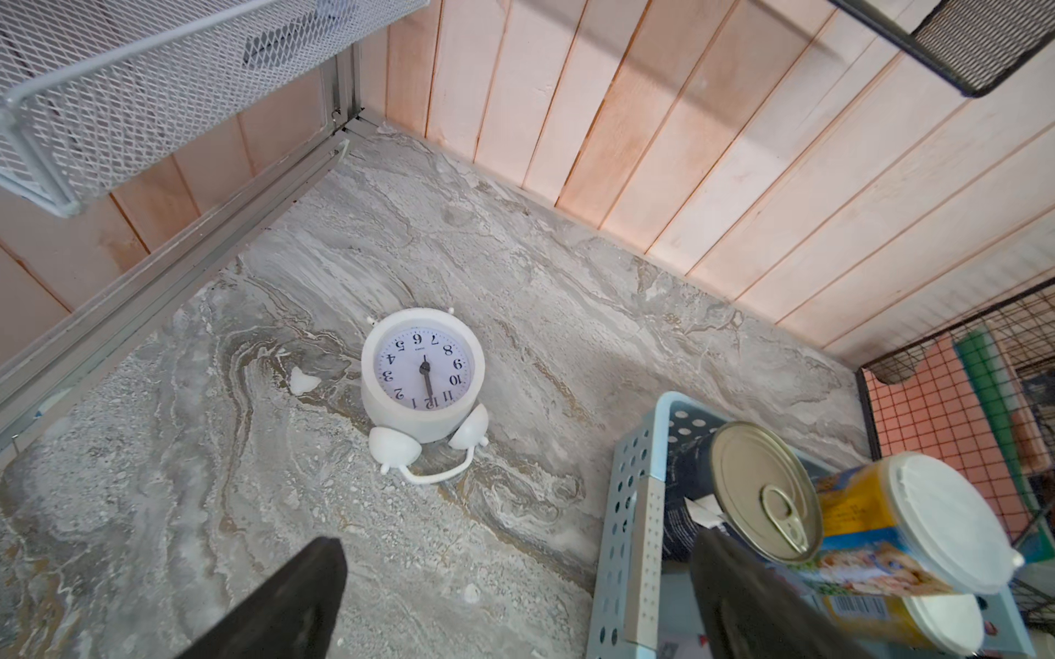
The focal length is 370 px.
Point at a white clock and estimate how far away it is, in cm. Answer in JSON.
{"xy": [423, 353], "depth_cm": 27.7}
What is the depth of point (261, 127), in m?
0.379
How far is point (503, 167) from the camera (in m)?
0.467
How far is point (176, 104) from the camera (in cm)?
16.7
